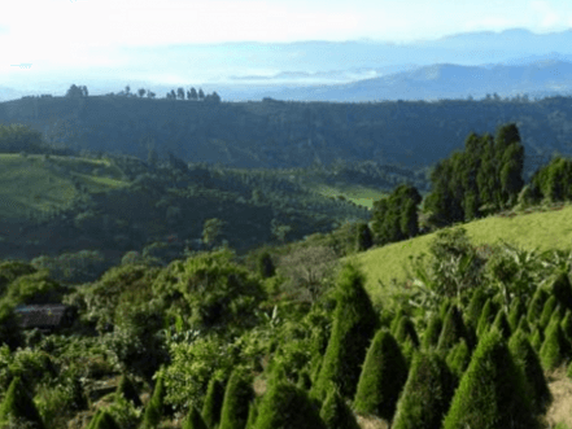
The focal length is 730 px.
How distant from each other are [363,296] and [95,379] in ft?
93.6

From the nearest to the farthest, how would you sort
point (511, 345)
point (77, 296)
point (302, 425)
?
point (302, 425), point (511, 345), point (77, 296)

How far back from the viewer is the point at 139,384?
129 ft

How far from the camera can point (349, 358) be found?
19.4 meters

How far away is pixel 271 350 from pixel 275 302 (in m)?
22.6

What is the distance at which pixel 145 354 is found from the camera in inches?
1414

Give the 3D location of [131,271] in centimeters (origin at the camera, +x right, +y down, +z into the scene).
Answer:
(-1328, 494, 6409)

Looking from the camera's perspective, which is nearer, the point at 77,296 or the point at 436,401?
the point at 436,401

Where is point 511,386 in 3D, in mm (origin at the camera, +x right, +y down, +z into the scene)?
(3244, 2483, 10298)

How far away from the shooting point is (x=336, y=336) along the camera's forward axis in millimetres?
19551

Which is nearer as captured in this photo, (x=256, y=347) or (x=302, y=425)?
(x=302, y=425)

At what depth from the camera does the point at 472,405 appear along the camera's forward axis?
33.6ft

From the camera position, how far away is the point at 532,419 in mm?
10432

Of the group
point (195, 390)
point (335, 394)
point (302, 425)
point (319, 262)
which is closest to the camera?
point (302, 425)

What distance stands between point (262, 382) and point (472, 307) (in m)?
10.6

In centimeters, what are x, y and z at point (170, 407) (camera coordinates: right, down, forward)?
(-487, 820, 3127)

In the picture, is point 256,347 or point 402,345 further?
point 256,347

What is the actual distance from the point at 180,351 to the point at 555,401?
1524 centimetres

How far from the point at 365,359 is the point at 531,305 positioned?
18.5m

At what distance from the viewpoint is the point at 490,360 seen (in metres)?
10.3

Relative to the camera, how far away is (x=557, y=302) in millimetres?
32633

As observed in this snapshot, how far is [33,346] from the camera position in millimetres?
49166

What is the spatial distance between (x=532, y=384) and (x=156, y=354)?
70.0ft
